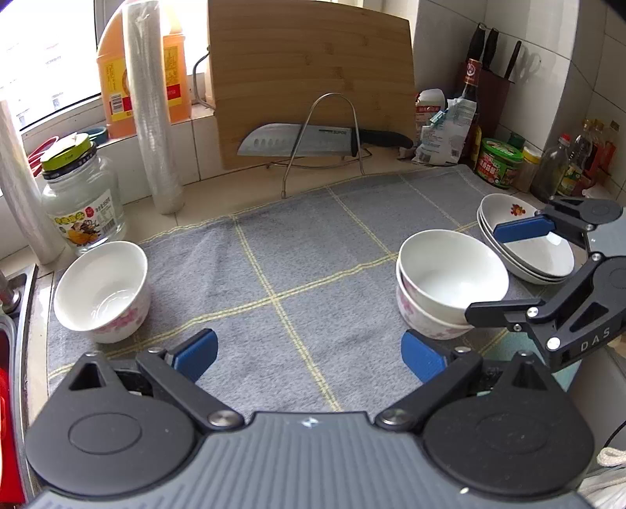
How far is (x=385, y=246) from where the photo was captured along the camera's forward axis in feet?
1.19

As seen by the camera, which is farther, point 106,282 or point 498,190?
point 498,190

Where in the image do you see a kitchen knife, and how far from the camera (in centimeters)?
(309, 140), 39.4 centimeters

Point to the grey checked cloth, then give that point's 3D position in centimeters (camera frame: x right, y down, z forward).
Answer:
(298, 249), at (-1.4, -1.5, 34.5)

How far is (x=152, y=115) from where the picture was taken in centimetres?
28.6

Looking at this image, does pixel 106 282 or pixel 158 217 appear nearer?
pixel 106 282

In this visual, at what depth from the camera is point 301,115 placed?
0.38 m

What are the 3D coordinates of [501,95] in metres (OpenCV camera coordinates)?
(0.444, -0.389, 0.486)

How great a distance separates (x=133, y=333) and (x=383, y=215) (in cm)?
35.0

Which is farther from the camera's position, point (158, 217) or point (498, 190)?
point (498, 190)

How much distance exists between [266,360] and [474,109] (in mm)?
596

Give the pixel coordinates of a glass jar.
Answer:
(81, 200)

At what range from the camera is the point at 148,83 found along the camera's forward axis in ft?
0.84

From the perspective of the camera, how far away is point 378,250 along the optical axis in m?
0.35

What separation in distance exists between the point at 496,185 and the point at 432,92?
0.795ft

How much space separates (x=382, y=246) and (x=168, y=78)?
38.0cm

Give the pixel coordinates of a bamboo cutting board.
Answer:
(313, 78)

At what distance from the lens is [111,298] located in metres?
0.26

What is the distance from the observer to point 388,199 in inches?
17.13

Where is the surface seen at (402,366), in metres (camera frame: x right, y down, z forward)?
(0.085, 0.095, 0.249)

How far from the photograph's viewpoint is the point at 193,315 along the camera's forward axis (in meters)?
0.27
